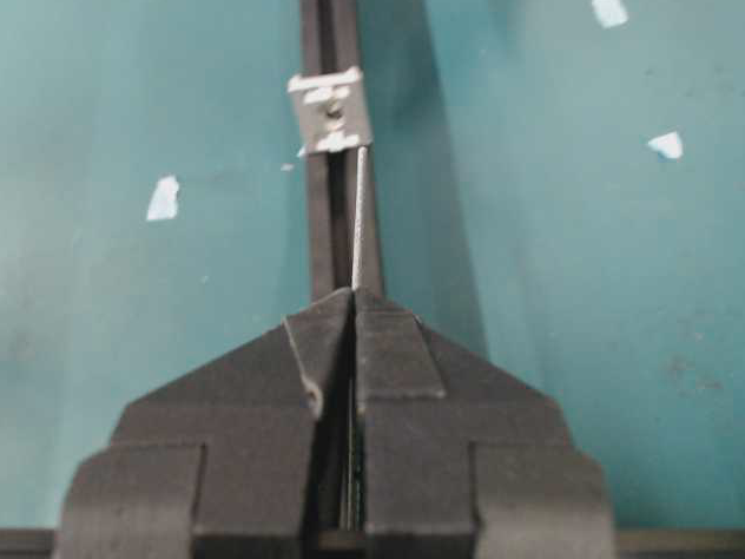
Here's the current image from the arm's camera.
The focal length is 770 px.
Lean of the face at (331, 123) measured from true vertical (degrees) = 4
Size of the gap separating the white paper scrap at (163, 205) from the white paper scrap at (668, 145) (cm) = 16.9
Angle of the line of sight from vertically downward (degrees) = 33
